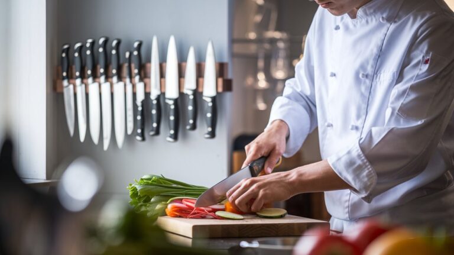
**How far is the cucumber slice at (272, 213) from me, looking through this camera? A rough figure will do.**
2.1 m from the camera.

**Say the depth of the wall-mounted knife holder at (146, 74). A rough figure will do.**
About 3.2 m from the camera.

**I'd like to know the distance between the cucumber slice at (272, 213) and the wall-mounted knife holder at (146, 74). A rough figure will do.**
It comes to 1.2 m.

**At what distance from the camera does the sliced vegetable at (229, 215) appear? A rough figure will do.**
About 2.0 m.

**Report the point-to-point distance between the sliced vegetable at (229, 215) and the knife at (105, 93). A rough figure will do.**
Estimated: 1.3 m.

